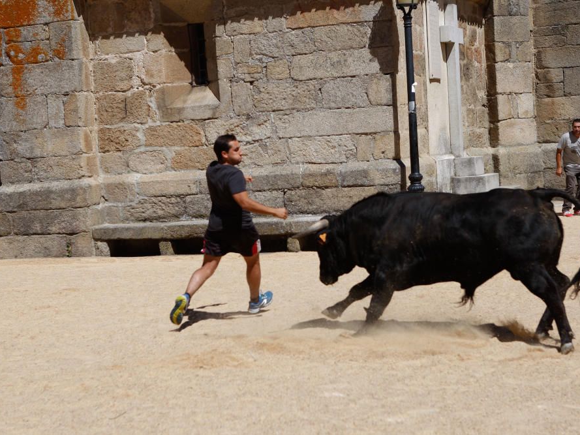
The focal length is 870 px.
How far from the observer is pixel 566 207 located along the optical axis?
13306mm

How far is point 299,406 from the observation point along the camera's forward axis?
4395 millimetres

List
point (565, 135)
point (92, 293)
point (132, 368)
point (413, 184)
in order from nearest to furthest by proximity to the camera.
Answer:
point (132, 368), point (92, 293), point (413, 184), point (565, 135)

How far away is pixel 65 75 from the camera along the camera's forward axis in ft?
35.7

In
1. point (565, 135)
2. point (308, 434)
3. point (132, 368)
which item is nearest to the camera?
point (308, 434)

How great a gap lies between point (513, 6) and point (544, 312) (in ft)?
31.0

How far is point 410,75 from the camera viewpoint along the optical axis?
10.3m

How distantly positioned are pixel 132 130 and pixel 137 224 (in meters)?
1.21

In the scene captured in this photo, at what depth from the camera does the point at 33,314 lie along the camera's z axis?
7.41m

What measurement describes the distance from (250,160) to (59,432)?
6.88 m

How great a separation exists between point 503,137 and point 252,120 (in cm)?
528

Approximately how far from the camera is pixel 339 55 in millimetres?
10338

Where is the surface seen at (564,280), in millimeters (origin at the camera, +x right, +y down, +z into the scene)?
(1805, 416, 5754)

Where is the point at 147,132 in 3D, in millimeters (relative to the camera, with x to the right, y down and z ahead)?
(-1813, -1085, 11086)

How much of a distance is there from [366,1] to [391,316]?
15.7 feet

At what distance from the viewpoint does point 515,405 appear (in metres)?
4.28

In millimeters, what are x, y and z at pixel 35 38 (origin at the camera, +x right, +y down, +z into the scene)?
(-3193, -2243, 10956)

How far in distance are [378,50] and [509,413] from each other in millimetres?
6721

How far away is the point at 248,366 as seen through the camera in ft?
17.4

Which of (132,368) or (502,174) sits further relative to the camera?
(502,174)

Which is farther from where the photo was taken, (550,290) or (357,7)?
(357,7)

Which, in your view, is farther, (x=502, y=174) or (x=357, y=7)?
(x=502, y=174)

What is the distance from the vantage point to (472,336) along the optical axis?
590cm
